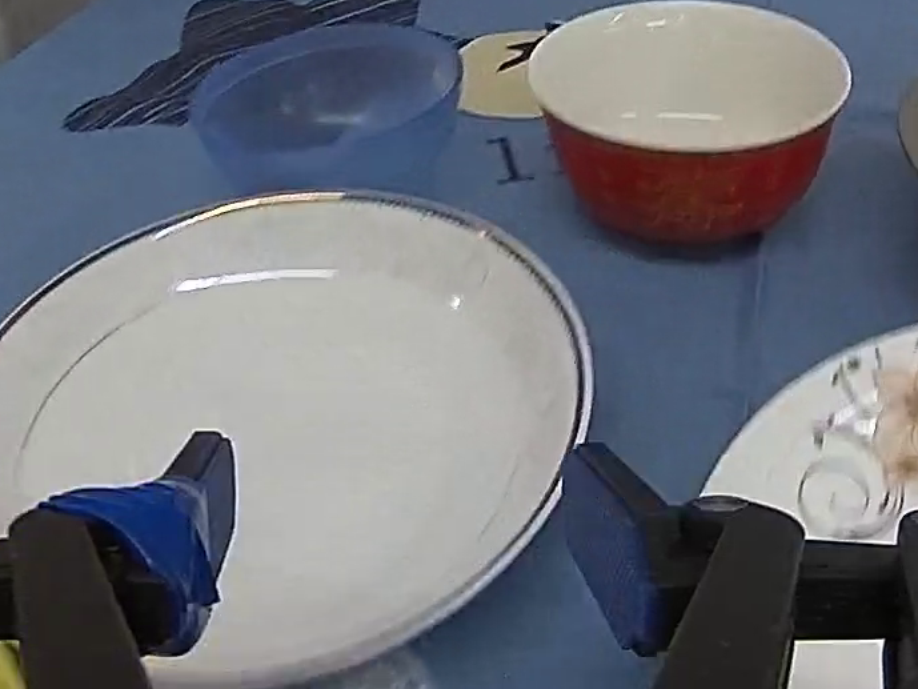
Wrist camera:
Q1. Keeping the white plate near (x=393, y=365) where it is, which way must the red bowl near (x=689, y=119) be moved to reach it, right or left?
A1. Left.

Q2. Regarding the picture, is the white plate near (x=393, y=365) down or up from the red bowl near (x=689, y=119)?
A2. Down.

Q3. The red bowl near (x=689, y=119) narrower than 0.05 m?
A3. No.

